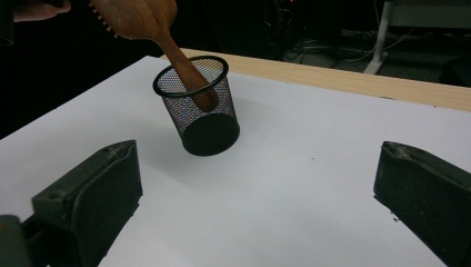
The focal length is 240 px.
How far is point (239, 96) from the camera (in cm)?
40.2
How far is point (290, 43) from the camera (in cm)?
189.4
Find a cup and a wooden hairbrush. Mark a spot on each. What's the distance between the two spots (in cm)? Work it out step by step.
Cup: at (208, 129), depth ≈ 28.7 cm
Wooden hairbrush: at (138, 19), depth ≈ 25.3 cm
Difference across the image ≈ 13.5 cm
Depth difference = 28.7 − 25.3 = 3.4 cm
Distance = √(difference across the image² + depth difference²) = √(13.5² + 3.4²) = 13.9 cm
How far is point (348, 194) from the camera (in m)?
0.24
